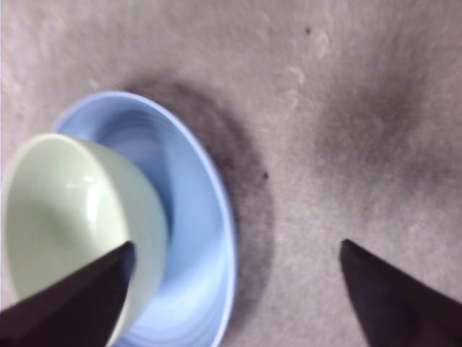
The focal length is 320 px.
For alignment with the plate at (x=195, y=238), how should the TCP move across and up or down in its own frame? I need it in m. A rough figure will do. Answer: left by 0.03 m, then down by 0.05 m
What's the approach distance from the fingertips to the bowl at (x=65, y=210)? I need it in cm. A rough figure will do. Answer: 12 cm
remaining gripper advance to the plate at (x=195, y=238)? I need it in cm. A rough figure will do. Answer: 8 cm
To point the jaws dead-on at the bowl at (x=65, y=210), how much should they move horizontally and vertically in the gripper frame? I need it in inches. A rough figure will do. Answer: left by 5 in, then down by 2 in
